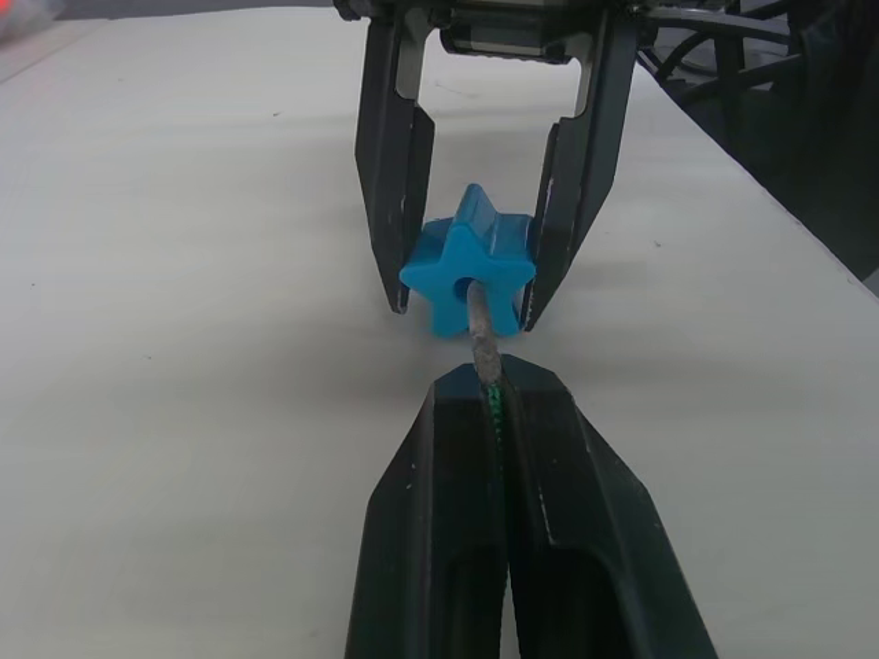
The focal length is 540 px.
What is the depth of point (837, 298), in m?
0.15
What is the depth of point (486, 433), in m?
0.07
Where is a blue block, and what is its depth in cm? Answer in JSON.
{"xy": [481, 243], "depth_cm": 12.1}
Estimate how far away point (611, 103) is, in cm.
11.5
